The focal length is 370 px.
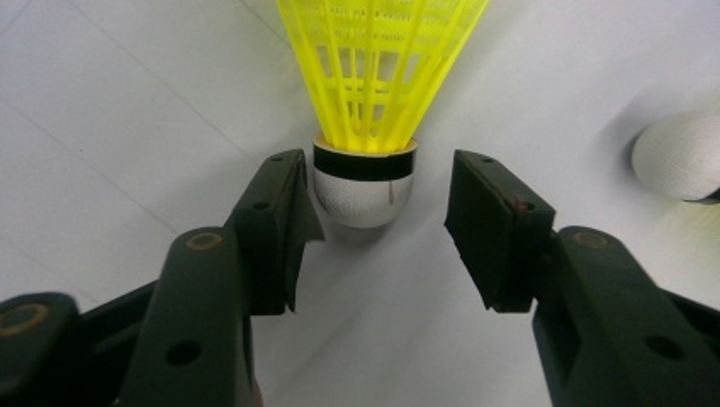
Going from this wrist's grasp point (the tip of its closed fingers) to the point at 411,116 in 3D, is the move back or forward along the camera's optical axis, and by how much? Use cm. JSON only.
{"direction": "back", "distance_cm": 3.1}

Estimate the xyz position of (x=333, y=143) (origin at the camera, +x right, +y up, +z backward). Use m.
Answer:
(-0.006, 0.013, -0.082)

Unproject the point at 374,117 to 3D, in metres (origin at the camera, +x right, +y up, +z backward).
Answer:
(0.003, 0.019, -0.081)

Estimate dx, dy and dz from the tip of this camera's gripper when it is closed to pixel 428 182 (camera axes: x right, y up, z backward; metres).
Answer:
(0.017, 0.002, -0.008)

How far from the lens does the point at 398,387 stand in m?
0.13

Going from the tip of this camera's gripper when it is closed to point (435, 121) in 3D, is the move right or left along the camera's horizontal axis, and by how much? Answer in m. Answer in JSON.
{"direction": "right", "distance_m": 0.018}

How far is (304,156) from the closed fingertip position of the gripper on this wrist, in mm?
23

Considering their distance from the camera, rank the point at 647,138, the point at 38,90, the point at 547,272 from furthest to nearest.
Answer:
1. the point at 647,138
2. the point at 38,90
3. the point at 547,272

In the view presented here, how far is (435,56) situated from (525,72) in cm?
6.1

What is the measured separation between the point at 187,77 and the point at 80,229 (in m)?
0.05

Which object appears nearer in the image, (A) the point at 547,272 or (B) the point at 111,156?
(A) the point at 547,272

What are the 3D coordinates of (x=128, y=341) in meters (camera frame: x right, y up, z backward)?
(-0.037, -0.022, -0.058)

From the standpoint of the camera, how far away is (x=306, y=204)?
92mm

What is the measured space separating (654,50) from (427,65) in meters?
0.10

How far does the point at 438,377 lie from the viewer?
0.13 m

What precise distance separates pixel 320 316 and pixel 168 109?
7.5cm

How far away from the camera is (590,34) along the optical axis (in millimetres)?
117

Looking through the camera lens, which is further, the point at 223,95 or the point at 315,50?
the point at 223,95

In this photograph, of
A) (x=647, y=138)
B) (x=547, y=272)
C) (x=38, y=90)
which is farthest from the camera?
(x=647, y=138)

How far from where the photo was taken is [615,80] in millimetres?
121

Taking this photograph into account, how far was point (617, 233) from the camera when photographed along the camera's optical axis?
13.1 centimetres

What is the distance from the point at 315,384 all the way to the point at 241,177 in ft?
0.23

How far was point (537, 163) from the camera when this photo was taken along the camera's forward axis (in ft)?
0.40

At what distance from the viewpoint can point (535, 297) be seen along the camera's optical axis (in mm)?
73

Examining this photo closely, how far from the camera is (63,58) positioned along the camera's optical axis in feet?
0.31

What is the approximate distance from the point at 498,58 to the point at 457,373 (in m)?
0.11
